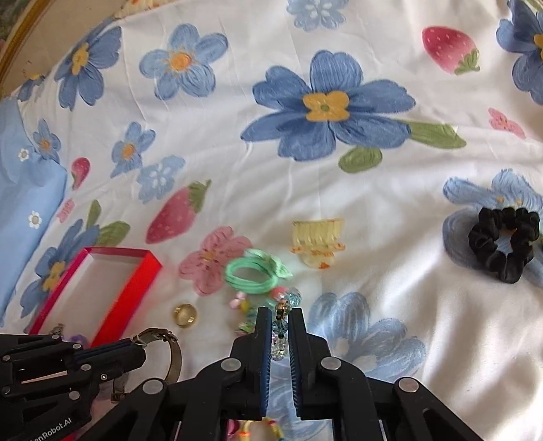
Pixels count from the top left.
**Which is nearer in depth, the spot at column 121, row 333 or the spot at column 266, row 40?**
The spot at column 121, row 333

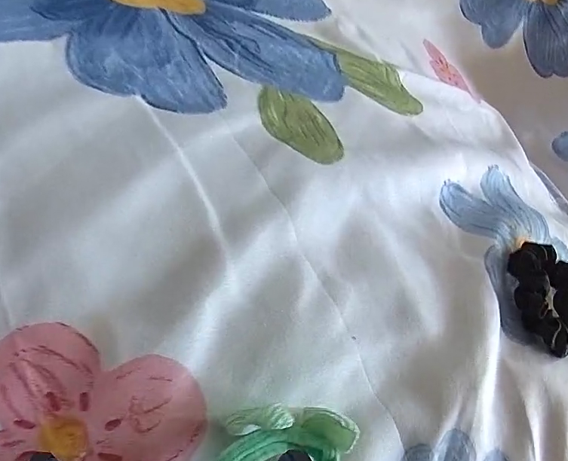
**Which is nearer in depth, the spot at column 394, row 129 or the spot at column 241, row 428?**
The spot at column 241, row 428

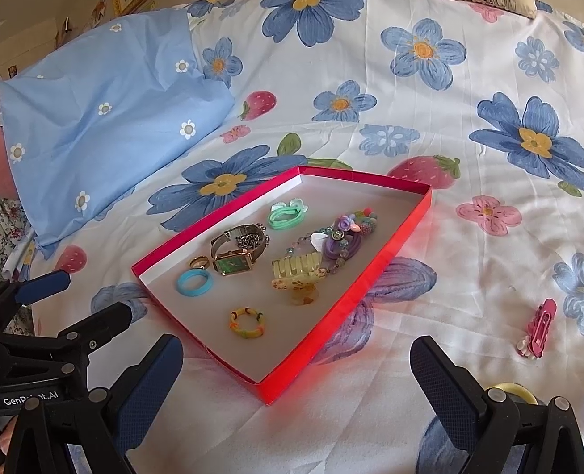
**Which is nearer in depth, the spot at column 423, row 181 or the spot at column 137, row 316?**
The spot at column 137, row 316

